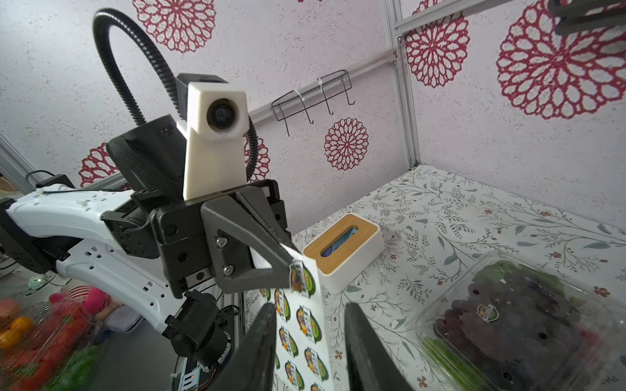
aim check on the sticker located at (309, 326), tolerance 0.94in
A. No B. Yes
A. No
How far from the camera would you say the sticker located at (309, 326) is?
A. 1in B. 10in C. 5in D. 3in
C. 5in
